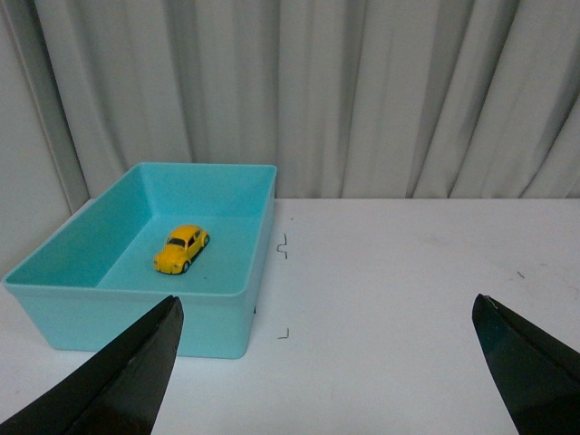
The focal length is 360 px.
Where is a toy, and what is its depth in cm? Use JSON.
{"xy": [186, 240], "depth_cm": 50.2}
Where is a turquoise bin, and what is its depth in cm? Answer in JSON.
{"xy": [91, 280], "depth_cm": 47.1}
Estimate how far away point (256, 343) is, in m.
0.411
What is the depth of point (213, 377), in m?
0.374
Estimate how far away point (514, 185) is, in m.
0.650
